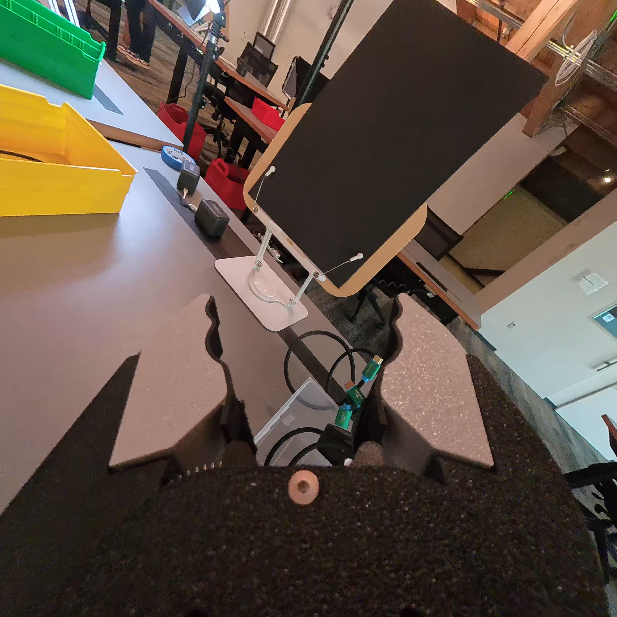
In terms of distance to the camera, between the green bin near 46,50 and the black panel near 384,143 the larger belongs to the green bin.
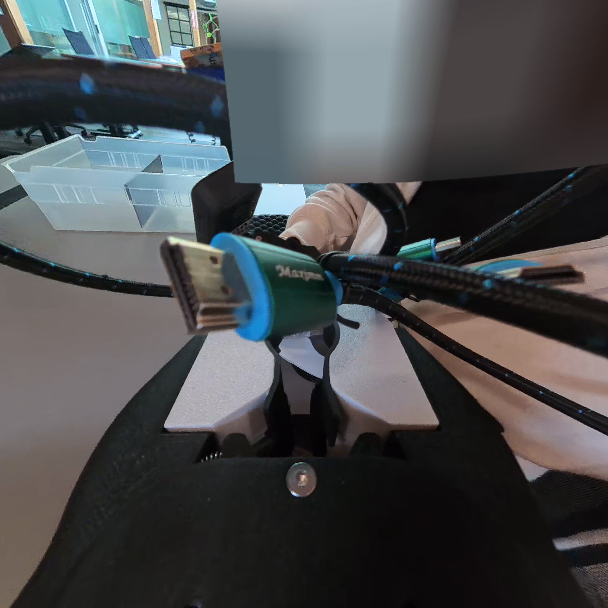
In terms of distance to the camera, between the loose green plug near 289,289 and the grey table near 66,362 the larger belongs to the grey table.
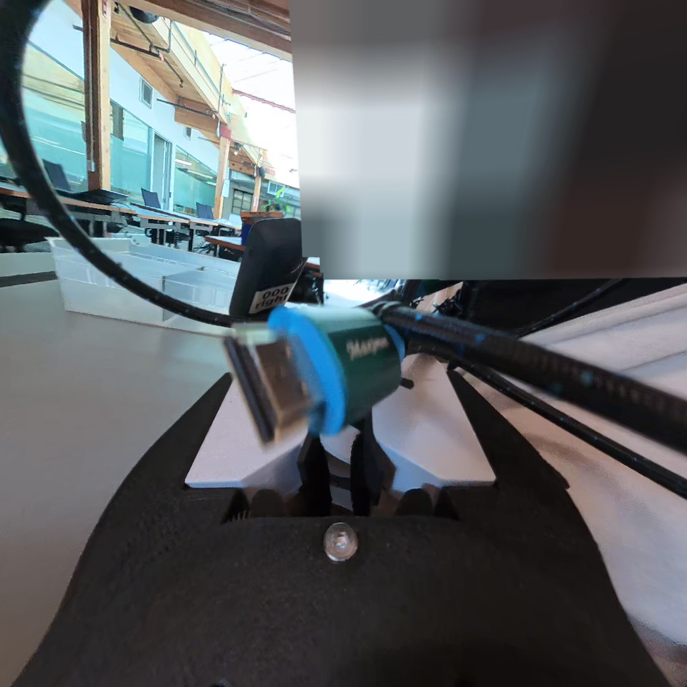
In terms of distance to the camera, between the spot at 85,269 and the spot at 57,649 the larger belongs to the spot at 85,269.
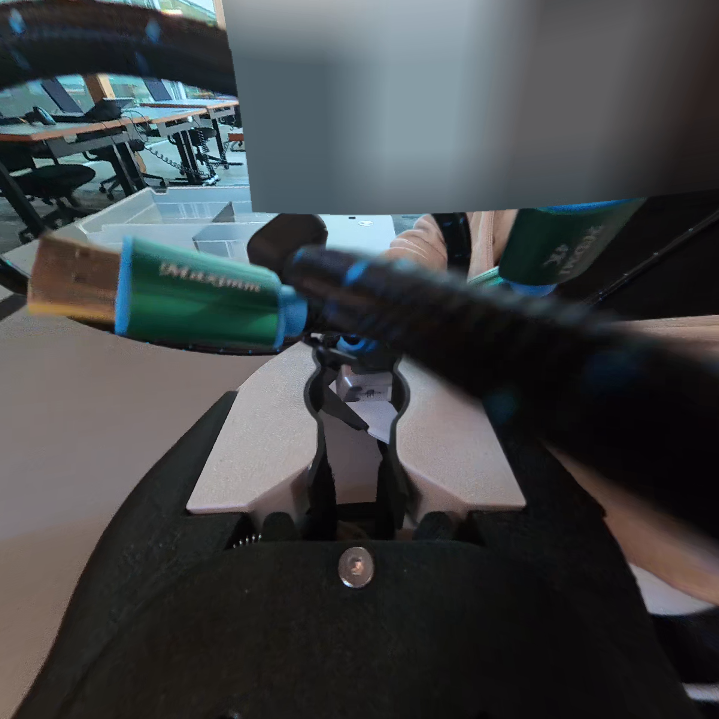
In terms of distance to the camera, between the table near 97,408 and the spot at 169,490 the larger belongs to the table near 97,408.
